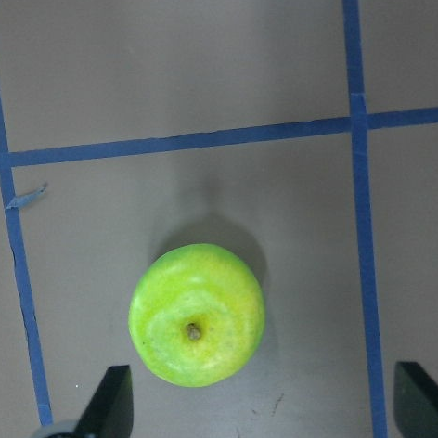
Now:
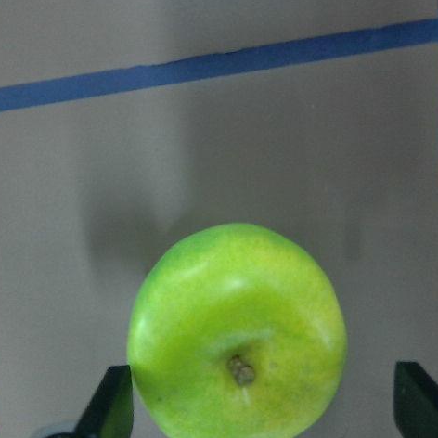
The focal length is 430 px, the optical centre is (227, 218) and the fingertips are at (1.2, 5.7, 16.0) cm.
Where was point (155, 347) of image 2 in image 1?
[143, 312]
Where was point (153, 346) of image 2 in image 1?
[142, 312]
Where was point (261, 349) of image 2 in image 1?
[205, 320]
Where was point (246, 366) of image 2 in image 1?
[195, 328]
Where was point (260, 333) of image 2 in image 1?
[204, 310]
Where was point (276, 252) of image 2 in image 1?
[218, 263]
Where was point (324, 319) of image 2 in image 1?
[243, 305]
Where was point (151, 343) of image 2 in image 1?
[141, 310]
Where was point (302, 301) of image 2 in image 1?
[229, 293]
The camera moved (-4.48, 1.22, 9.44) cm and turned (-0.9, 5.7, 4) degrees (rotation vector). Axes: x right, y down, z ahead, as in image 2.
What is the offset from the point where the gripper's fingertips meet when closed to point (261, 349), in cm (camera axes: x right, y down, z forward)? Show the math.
In image 1: (205, 320)
Lens distortion: small
Without the rotation = (205, 320) rotated by (0.9, -5.7, -4) degrees = (169, 317)
Parallax in x = 169 - 261 = -92 px
Pixels from centre = 169 - 227 = -58 px
Depth = (focal length · move right - pixels from centre · move ahead) / parallax = (430 · (-4.48) - (-58) · 9.44) / (-92) = (-1926.4 - (-547.52)) / (-92) = -1378.88 / (-92) = 15.0 cm
Right of the camera = (x - centre x) · depth / focal length = (261 - 227) · 15.0 / 430 = 1.2 cm
Down from the camera = (y - centre y) · depth / focal length = (349 - 218) · 15.0 / 430 = 4.6 cm
From the fingertips = (right, down, depth) - fingertips = (1.2, 4.6, 15.0) - (1.2, 5.7, 16.0) = (0.0, -1.1, -1.0) cm
Would the fingertips close on that exact spot? maybe
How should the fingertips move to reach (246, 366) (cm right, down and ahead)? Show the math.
In image 1: (195, 328)
Lens distortion: small
Without the rotation = (195, 328) rotated by (0.9, -5.7, -4) degrees = (159, 326)
Parallax in x = 159 - 246 = -87 px
Pixels from centre = 159 - 227 = -68 px
Depth = (focal length · move right - pixels from centre · move ahead) / parallax = (430 · (-4.48) - (-68) · 9.44) / (-87) = (-1926.4 - (-641.92)) / (-87) = -1284.48 / (-87) = 14.8 cm
Right of the camera = (x - centre x) · depth / focal length = (246 - 227) · 14.8 / 430 = 0.7 cm
Down from the camera = (y - centre y) · depth / focal length = (366 - 218) · 14.8 / 430 = 5.1 cm
From the fingertips = (right, down, depth) - fingertips = (0.7, 5.1, 14.8) - (1.2, 5.7, 16.0) = (-0.5, -0.6, -1.2) cm
Would the fingertips close on that exact spot? yes
